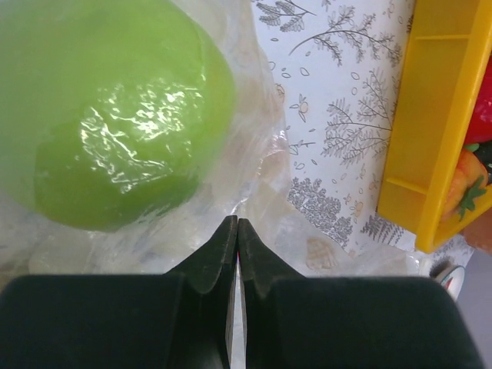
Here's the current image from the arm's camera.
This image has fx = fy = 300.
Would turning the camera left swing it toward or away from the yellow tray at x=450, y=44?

away from

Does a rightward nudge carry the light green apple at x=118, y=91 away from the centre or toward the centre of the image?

toward the centre

